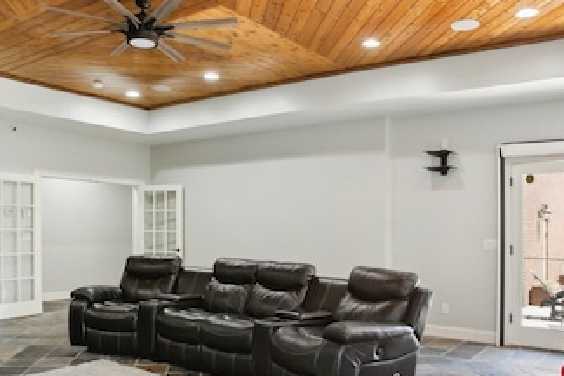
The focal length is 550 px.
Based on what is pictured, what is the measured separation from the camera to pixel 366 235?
6.86m

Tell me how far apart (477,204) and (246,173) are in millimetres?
3407

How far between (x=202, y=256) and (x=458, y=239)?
13.3 feet

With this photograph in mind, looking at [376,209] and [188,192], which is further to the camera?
[188,192]

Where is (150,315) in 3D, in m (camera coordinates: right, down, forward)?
(-1.24, 1.22, 5.16)

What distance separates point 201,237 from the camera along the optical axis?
8.65 metres

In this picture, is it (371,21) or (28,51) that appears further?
(28,51)

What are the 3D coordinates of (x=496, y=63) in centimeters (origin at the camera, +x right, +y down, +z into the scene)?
(206, -117, 536)

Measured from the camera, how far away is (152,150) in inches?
379

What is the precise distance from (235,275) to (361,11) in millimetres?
2686

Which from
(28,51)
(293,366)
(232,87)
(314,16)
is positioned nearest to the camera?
(293,366)

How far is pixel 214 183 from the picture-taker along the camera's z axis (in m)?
8.55

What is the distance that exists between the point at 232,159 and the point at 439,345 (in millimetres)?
4142

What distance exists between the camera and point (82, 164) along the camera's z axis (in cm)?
863

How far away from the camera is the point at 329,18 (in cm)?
474

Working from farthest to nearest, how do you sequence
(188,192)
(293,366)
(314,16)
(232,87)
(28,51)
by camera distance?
(188,192) > (232,87) > (28,51) > (314,16) > (293,366)

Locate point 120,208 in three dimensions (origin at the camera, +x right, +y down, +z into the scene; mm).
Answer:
(-3160, 418, 10923)

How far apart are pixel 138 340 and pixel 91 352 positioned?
0.62 meters

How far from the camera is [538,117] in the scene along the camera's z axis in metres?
5.90

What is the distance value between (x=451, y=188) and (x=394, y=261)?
44.2 inches

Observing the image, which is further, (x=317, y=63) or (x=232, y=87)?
(x=232, y=87)

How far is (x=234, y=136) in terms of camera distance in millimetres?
8401

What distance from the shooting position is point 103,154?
8947mm
